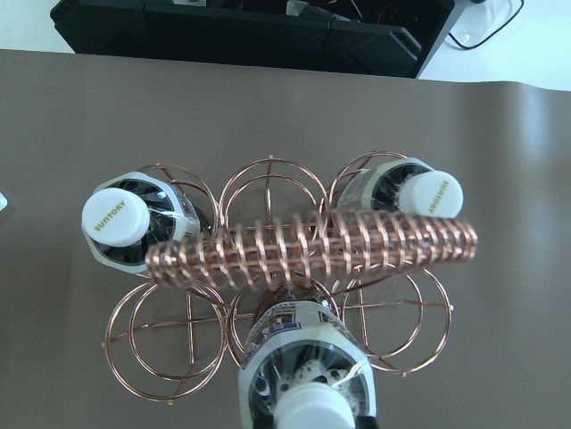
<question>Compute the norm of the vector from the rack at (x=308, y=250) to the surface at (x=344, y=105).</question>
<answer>34.1 cm</answer>
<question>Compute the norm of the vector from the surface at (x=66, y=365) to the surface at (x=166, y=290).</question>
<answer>11.9 cm</answer>
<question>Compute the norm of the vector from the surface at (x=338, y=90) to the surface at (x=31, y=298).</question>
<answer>38.3 cm</answer>
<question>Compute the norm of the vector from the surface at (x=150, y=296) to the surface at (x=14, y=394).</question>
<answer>15.7 cm</answer>
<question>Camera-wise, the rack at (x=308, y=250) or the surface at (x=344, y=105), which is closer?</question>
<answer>The rack at (x=308, y=250)</answer>
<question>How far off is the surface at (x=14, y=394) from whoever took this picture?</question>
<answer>39.8 cm</answer>
